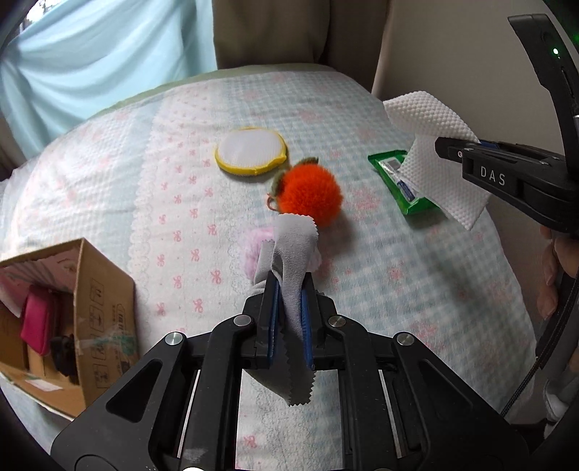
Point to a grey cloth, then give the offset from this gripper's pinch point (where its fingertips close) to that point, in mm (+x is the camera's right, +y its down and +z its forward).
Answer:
(294, 254), offset (2, -19, -20)

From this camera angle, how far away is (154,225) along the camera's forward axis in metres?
0.26

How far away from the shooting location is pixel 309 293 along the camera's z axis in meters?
0.09

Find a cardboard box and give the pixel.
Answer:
(65, 322)

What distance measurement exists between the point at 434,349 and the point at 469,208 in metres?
0.15

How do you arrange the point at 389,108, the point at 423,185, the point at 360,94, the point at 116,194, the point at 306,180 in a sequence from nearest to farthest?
the point at 389,108, the point at 423,185, the point at 306,180, the point at 116,194, the point at 360,94

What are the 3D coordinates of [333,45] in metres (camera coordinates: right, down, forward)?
(0.144, -0.591, 0.569)

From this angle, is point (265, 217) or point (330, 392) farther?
point (265, 217)

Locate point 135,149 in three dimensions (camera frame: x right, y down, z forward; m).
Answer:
(-0.307, -0.144, 0.348)

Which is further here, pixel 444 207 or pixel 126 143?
pixel 126 143

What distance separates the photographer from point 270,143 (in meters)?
0.32

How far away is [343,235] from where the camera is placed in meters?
0.26

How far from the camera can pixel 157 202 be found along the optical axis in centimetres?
28.1

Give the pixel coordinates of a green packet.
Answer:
(404, 187)

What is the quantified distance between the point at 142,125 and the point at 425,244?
58.5 cm

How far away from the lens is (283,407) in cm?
15.1

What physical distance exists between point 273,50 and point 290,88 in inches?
10.72

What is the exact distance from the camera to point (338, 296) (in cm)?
21.5

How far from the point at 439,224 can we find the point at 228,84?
0.55 meters

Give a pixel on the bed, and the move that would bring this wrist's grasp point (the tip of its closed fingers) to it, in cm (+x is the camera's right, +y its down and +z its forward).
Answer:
(416, 290), offset (14.2, 4.2, 8.3)

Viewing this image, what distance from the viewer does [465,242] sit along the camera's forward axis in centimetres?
24.6
